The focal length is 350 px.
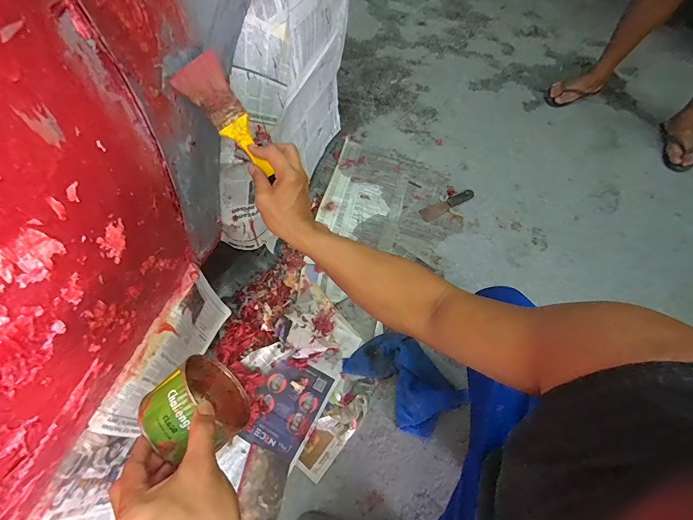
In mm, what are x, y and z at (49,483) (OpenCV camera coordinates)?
(-403, 303, 468)

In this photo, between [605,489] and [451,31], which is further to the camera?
[451,31]

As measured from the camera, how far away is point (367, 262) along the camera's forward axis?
460mm

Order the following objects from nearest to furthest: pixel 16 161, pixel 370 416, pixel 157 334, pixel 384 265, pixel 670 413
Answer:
pixel 670 413, pixel 16 161, pixel 384 265, pixel 157 334, pixel 370 416

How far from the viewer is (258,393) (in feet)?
2.709

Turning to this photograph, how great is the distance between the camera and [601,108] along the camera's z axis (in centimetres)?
147.2

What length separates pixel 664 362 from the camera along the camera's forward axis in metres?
0.207

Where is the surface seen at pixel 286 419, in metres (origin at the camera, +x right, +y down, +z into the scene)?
(-0.140, 0.371, 0.806)

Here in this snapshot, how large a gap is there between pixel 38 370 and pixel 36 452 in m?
0.108

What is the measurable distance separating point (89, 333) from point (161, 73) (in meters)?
0.337

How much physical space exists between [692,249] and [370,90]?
4.094 ft

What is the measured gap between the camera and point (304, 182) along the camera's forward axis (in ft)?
1.548

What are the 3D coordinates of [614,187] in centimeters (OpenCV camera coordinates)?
(92.5, -24.9, 119.3)

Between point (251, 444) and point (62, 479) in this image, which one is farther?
point (251, 444)

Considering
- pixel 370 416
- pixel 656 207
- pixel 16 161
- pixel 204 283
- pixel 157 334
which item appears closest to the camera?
pixel 16 161

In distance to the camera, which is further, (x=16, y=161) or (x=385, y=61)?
(x=385, y=61)

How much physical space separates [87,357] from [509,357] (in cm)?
50.2

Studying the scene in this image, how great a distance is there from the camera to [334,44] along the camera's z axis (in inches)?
37.45

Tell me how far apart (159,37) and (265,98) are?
27.3 cm

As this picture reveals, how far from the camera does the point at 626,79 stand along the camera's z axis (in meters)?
1.630

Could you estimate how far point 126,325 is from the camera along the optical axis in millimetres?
505

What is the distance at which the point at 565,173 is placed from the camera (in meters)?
1.218

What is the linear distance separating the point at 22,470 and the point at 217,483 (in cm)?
28.8
